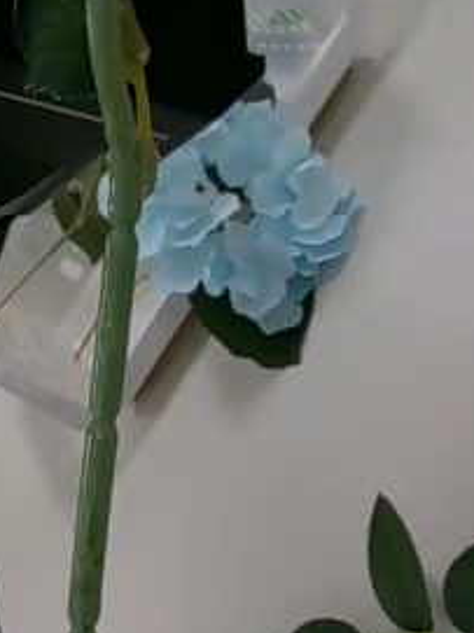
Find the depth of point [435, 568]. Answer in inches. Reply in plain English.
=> The distance between the lens and point [435, 568] is 15.8 inches.
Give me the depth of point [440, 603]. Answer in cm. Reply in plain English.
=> Seen from the camera, point [440, 603] lies at a depth of 38.9 centimetres.
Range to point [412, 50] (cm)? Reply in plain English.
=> From the viewpoint of this photo, point [412, 50] is 66.1 centimetres away.
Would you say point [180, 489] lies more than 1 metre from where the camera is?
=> no
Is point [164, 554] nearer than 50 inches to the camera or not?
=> yes
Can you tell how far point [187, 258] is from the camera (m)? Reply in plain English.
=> From where the picture was taken, point [187, 258] is about 0.569 metres away.
